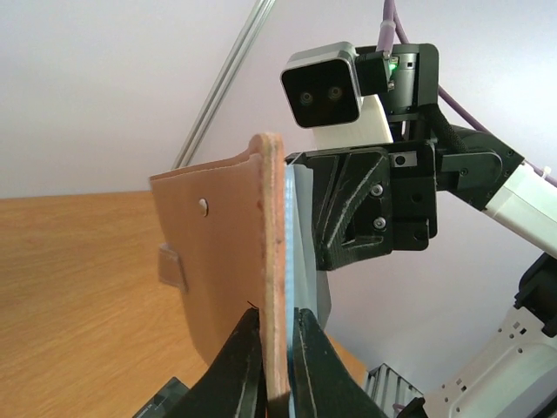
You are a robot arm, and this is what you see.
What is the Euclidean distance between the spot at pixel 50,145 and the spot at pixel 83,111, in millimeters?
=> ~87mm
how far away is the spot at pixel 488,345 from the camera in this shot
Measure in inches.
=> ~17.0in
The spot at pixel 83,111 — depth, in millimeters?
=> ~632mm
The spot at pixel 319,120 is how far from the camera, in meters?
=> ~0.213m
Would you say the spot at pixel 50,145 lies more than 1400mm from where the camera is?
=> no
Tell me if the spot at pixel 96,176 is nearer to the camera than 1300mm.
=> yes
